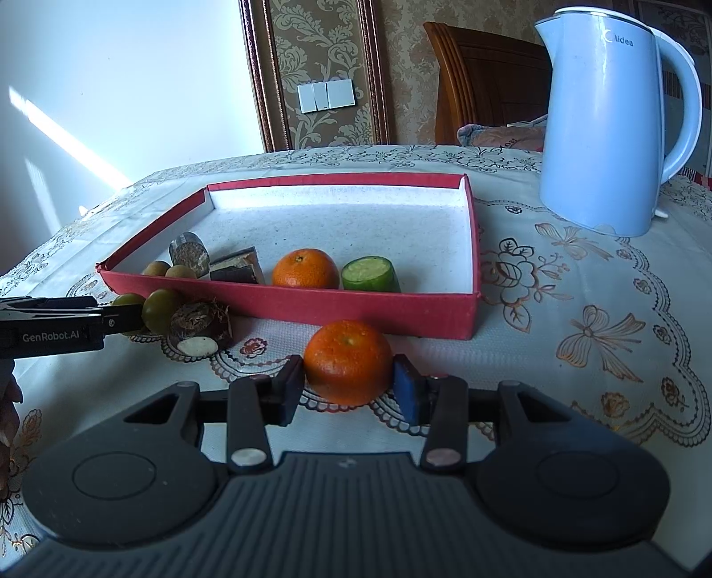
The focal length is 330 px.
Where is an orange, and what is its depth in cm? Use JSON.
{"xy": [347, 356], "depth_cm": 12.8}
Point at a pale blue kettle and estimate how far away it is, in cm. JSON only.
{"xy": [606, 165], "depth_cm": 23.0}
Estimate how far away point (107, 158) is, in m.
0.770
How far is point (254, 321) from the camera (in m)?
0.214
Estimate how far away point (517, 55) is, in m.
1.029
